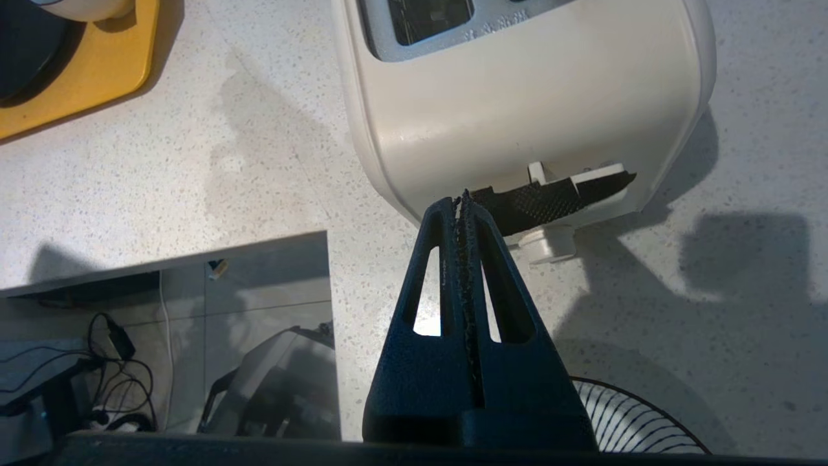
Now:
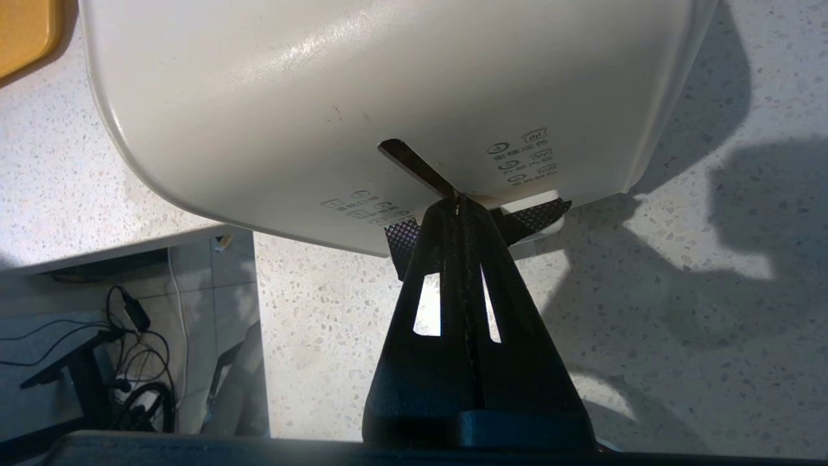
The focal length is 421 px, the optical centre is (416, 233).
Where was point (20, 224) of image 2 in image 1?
[97, 234]
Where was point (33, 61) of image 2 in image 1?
[124, 95]
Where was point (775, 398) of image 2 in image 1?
[748, 362]
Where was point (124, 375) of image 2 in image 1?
[102, 406]
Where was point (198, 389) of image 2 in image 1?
[181, 421]
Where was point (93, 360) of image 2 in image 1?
[70, 390]
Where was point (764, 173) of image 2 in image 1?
[733, 200]
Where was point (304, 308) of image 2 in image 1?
[372, 304]
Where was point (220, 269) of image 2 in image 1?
[213, 297]
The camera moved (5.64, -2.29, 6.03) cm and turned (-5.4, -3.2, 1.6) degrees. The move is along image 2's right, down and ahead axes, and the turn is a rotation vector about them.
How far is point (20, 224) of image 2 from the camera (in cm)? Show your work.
Same point in image 1: (97, 234)
Lens distortion: small
Corrected for the turn = (97, 234) rotated by (5.4, 3.2, -1.6) degrees = (131, 203)
Disparity in x = 131 - 20 = 111 px
Pixels from centre = 131 - 416 = -285 px
Depth = (focal length · move right - pixels from centre · move ahead) / disparity = (421 · 5.64 - (-285) · 6.03) / 111 = (2374.44 - (-1718.55)) / 111 = 4092.99 / 111 = 36.9 cm
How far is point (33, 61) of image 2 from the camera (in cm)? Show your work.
Same point in image 1: (124, 95)
Lens distortion: small
Corrected for the turn = (124, 95) rotated by (5.4, 3.2, -1.6) degrees = (144, 64)
Disparity in x = 144 - 33 = 111 px
Pixels from centre = 144 - 416 = -272 px
Depth = (focal length · move right - pixels from centre · move ahead) / disparity = (421 · 5.64 - (-272) · 6.03) / 111 = (2374.44 - (-1640.16)) / 111 = 4014.6 / 111 = 36.2 cm
